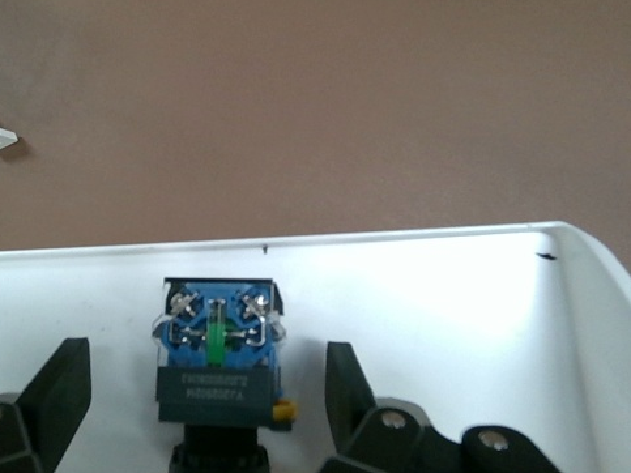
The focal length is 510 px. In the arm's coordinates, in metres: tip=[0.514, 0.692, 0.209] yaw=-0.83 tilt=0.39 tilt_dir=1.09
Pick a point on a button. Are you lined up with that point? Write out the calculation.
Button: at (216, 356)
Where the gripper would land: (211, 359)
Error right in the image ≈ 0.006 m
Error up in the image ≈ 0.003 m
Image right, in the arm's axes = (cos(yaw), sin(yaw)) = (cos(-0.83), sin(-0.83)) = (0.675, -0.738)
Image up, in the arm's axes = (-sin(yaw), cos(yaw)) = (0.738, 0.675)
Move = error right · image right + error up · image up = 0.006 · (0.675, -0.738) + 0.003 · (0.738, 0.675) = (0.006, -0.002) m
New position = tip + move = (0.514, 0.692) + (0.006, -0.002) = (0.520, 0.690) m
Distance to move = √(0.006² + (-0.002)²) = 0.006 m
Lined up (within 0.02 m)? 0.006 < 0.02, so yes
